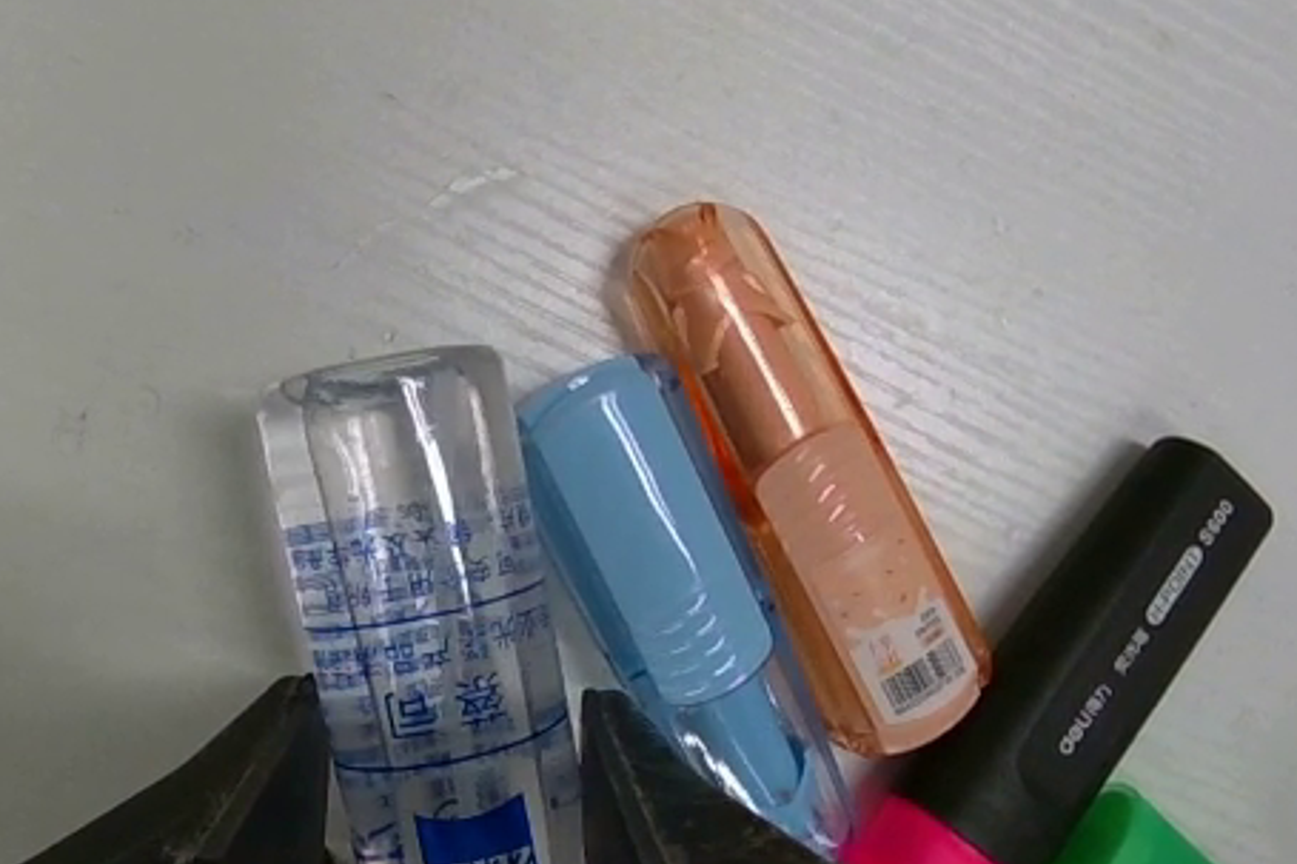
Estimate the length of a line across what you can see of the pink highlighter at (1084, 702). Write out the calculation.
Actual size ≈ 2.5 cm
Edges: (1000, 639), (1133, 738)
Apparent size = √((1133 − 1000)² + (738 − 639)²) = 166 px
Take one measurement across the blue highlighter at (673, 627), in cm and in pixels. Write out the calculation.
Actual size ≈ 2.3 cm
Edges: (608, 656), (756, 591)
Apparent size = √((756 − 608)² + (656 − 591)²) = 162 px
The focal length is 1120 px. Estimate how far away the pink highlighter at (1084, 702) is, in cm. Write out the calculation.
Depth = focal length × actual size ÷ apparent size = 1120 × 2.5 ÷ 166 = 16.9 cm
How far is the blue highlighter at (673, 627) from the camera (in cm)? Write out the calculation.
Depth = focal length × actual size ÷ apparent size = 1120 × 2.3 ÷ 162 = 15.9 cm
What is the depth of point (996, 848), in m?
0.165
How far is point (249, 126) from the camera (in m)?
0.151
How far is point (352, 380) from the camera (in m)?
0.134
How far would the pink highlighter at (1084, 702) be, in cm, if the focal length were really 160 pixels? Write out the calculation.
Depth = focal length × actual size ÷ apparent size = 160 × 2.5 ÷ 166 = 2.4 cm
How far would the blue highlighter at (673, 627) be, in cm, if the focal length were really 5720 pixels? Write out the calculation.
Depth = focal length × actual size ÷ apparent size = 5720 × 2.3 ÷ 162 = 81.2 cm
